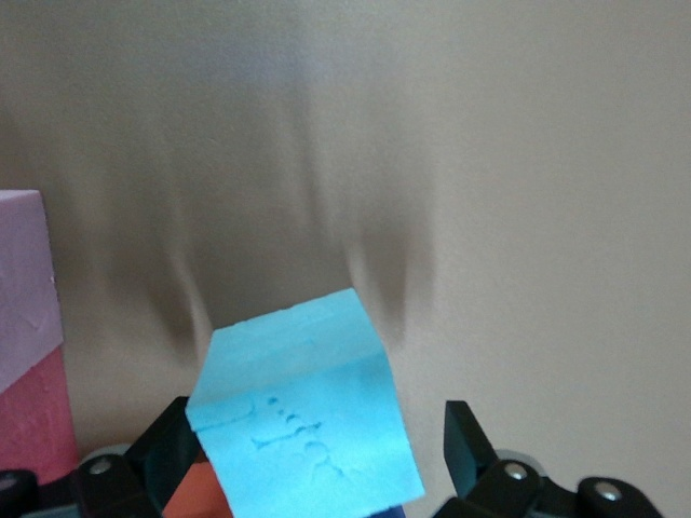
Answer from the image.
farther from camera: the spot at pixel (x=164, y=480) or the spot at pixel (x=661, y=168)?
Answer:
spot at pixel (x=661, y=168)
Compare the light blue block at (x=303, y=422) with the spot at pixel (x=561, y=373): which one is closer to the camera?
Answer:
light blue block at (x=303, y=422)
Depth reading at the spot at pixel (x=510, y=219)? I need it in m. Number only.
Answer:
0.182
